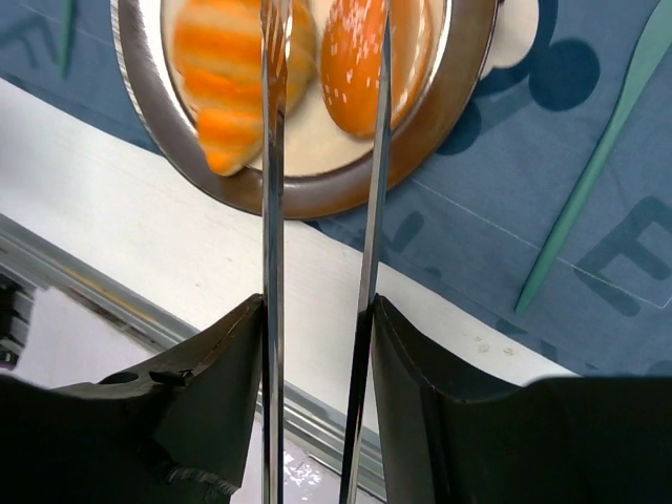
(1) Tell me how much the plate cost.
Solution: I can't tell the plate's price from a photo.
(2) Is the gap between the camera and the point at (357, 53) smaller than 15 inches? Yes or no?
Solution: Yes.
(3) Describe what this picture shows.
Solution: A gripper with two long metal prongs reaches over a plate holding orange and yellow bread-like items, set on a blue patterned cloth with a green utensil to the right.
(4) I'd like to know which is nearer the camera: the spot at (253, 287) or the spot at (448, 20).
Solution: spot at (448, 20)
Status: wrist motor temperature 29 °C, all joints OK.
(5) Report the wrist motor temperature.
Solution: 29 °C
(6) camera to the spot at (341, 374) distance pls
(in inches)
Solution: 11.9
